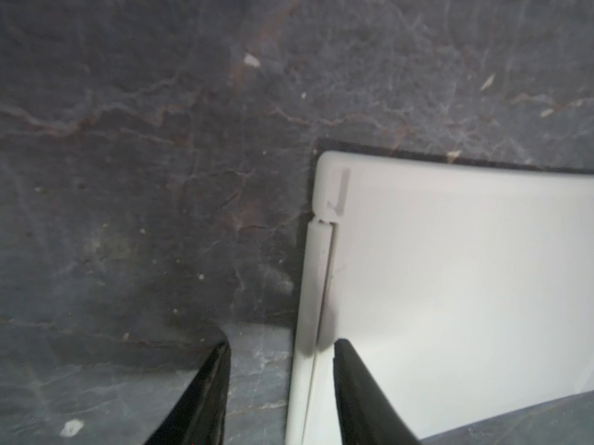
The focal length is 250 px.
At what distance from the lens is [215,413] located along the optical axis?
0.08m

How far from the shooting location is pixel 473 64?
0.08m

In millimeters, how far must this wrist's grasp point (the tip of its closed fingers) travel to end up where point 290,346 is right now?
9

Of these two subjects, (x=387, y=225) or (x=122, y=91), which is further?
(x=387, y=225)

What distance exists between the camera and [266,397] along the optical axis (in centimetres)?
11.0

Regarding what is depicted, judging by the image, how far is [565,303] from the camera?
0.14m

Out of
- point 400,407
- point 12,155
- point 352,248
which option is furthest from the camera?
point 400,407

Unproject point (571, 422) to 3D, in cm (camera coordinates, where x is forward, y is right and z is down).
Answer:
(23.2, 22.9, 15.8)

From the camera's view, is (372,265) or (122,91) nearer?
(122,91)

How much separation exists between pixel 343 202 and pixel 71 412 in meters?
0.12

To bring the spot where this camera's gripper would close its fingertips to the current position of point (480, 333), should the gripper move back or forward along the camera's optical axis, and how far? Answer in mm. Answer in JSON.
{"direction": "forward", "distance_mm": 35}

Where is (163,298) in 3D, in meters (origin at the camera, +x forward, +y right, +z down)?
(0.079, -0.044, 0.023)

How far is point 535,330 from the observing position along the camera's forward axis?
0.14 meters

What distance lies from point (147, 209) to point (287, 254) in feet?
0.15

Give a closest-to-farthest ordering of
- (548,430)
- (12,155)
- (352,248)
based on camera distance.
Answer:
(12,155)
(352,248)
(548,430)

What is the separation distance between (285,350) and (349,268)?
0.04 metres

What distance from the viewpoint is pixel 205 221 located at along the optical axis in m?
0.07

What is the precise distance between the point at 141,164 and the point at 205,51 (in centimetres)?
3.2

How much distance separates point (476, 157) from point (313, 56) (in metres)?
0.07

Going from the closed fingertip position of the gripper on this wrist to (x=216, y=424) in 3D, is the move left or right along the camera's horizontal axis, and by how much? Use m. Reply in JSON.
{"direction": "left", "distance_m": 0.019}

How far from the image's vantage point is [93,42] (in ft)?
0.17

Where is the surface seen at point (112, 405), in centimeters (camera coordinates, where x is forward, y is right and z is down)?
(8.7, -6.8, 6.3)

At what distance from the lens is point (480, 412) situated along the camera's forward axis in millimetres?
169

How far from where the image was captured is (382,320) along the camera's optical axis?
0.11m

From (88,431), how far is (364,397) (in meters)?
0.10

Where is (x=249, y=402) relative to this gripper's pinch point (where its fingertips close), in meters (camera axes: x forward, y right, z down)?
(0.012, -0.013, 0.024)
